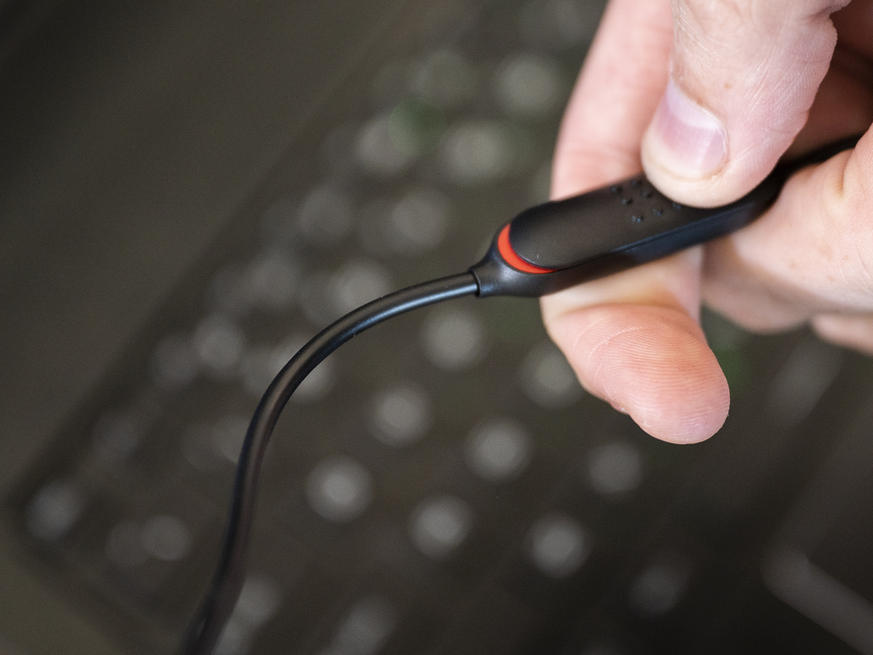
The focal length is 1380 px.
[INFO] real length of the black plastic housing (centimeters): 6.2
[INFO] the black plastic housing measured width (centimeters): 1.3
[INFO] estimated depth of the black plastic housing (centimeters): 20.9
